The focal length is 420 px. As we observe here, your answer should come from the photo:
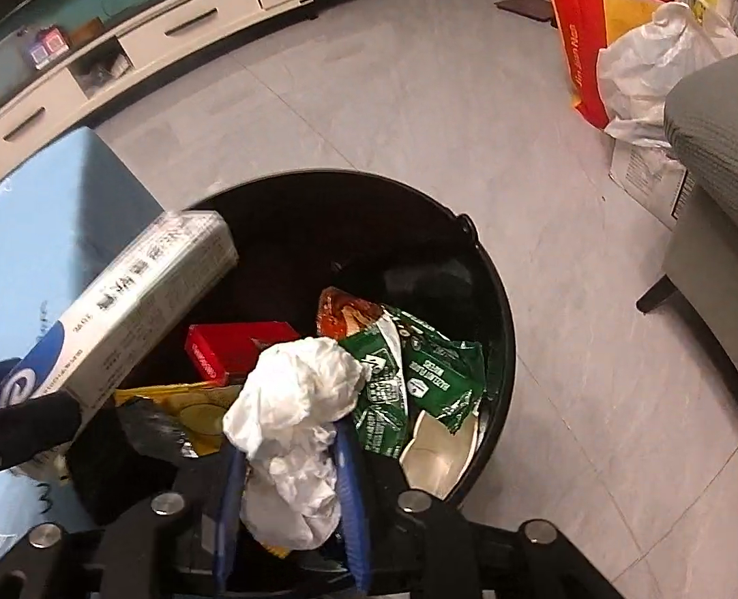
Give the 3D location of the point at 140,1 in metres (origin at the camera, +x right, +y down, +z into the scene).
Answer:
(-0.939, -1.375, 1.328)

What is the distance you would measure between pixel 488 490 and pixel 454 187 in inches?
22.55

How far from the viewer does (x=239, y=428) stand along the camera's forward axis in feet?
0.321

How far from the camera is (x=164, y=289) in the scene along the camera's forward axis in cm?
15.2

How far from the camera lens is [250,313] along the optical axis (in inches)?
11.53

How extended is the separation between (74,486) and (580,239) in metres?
0.794

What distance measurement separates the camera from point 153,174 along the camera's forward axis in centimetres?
110.0

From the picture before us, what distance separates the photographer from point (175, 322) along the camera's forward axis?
16.0 centimetres

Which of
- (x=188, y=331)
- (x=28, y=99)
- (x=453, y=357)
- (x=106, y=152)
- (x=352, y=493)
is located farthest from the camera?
(x=28, y=99)

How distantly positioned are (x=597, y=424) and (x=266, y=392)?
0.575 metres

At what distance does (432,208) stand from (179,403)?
0.170m

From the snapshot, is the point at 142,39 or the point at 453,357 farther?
the point at 142,39

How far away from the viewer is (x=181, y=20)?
132.3cm

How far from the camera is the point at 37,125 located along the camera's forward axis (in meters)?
1.254

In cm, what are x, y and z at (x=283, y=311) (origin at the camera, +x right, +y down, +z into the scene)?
(-6.2, 0.9, 30.3)

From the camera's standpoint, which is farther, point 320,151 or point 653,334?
point 320,151

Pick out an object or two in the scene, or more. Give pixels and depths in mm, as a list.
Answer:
- green snack wrapper [396,379]: 239 mm
- crumpled white tissue [301,427]: 100 mm
- yellow wrapper [192,413]: 212 mm
- pale paper cup [437,448]: 218 mm
- red-and-yellow bag [587,45]: 749 mm
- red packet [232,345]: 278 mm

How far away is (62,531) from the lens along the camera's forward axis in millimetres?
55
